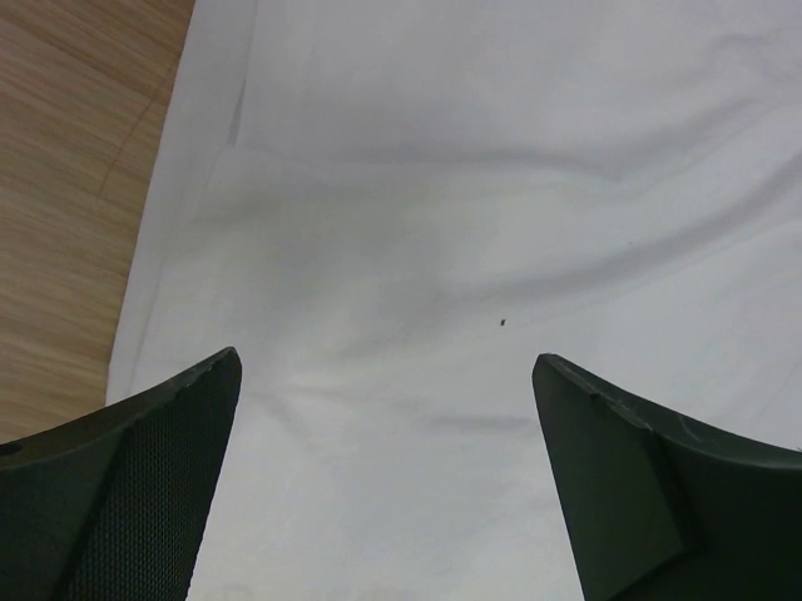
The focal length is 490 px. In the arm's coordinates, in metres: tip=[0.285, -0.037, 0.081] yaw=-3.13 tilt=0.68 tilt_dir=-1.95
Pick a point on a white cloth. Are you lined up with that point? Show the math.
White cloth: pixel (572, 174)
Where the gripper would land if lowered straight down: (345, 307)
Offset right in the image ~ 0.107 m
Offset up in the image ~ 0.056 m
Image right, in the arm's axes = (cos(yaw), sin(yaw)) = (cos(-3.13), sin(-3.13)) = (-1.000, -0.012)
Image up, in the arm's axes = (-sin(yaw), cos(yaw)) = (0.012, -1.000)
Move = offset right * image right + offset up * image up = 0.107 * (-1.000, -0.012) + 0.056 * (0.012, -1.000) = (-0.106, -0.057) m
New position = tip + move = (0.285, -0.037) + (-0.106, -0.057) = (0.179, -0.094) m
Distance to move = sqrt((-0.106)**2 + (-0.057)**2) = 0.120 m
Lined up (within 0.02 m)? 0.120 >= 0.02, so no
